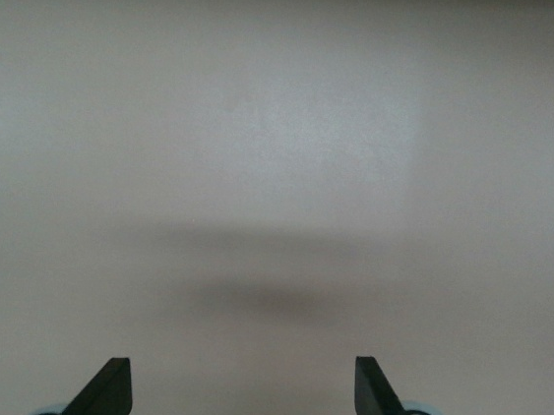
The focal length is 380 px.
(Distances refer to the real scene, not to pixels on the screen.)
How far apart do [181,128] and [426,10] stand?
1.110 ft

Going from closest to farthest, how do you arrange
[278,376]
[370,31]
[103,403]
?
[103,403]
[370,31]
[278,376]

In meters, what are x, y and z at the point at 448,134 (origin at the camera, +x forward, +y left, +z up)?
(0.488, -0.216, 0.092)

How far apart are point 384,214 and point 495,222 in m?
0.143

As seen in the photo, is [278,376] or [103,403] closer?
[103,403]

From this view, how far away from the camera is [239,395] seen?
51.8 centimetres

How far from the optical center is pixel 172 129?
19.51 inches

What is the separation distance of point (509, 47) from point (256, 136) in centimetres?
32.9

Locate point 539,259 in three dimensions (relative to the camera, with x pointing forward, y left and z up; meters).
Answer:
(0.496, -0.340, -0.067)

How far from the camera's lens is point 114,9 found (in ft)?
1.596

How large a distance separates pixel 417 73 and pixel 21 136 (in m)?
0.523

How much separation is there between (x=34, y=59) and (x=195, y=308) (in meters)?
0.390

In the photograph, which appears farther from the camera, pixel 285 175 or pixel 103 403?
pixel 285 175

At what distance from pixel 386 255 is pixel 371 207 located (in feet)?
0.218

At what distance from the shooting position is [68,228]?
50.9cm

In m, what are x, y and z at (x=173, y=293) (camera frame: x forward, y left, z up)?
(0.511, 0.141, -0.117)

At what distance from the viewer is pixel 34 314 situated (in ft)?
1.700

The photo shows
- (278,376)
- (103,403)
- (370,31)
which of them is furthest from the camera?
(278,376)

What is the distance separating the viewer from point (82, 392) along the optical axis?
0.118 m

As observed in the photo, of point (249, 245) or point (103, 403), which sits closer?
point (103, 403)

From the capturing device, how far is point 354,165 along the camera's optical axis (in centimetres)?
49.4

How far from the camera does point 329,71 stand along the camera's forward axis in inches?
19.13

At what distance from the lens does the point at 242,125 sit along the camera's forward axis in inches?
19.42
